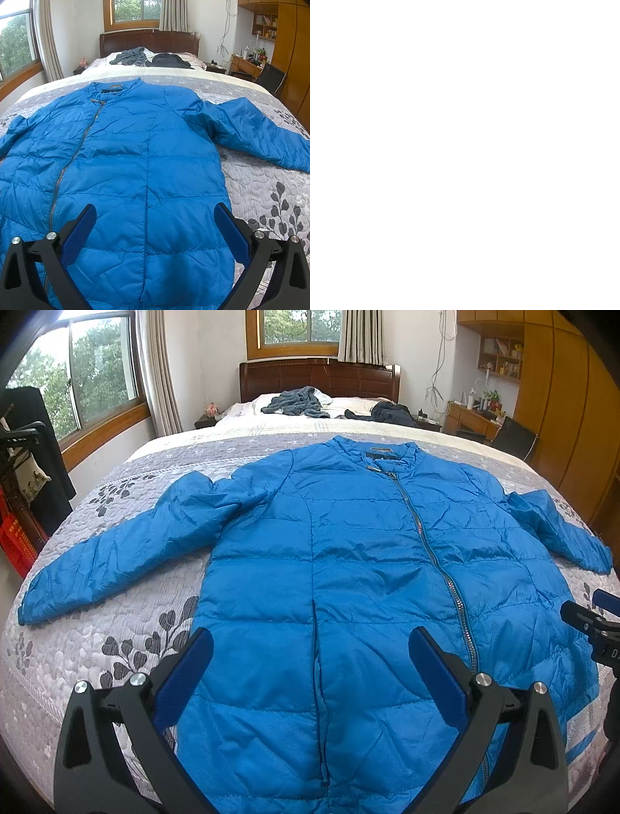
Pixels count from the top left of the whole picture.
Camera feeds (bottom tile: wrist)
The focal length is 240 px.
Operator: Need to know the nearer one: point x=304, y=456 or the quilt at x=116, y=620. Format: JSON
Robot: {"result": "quilt at x=116, y=620"}
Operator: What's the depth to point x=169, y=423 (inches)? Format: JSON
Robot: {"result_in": 58.1}
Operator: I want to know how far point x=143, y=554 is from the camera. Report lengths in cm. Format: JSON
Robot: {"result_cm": 21.3}
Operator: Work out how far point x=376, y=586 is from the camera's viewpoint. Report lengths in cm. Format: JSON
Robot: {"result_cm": 19.4}
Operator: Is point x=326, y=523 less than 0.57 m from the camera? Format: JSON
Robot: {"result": true}
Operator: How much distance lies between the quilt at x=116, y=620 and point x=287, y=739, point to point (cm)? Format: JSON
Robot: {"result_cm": 20.9}
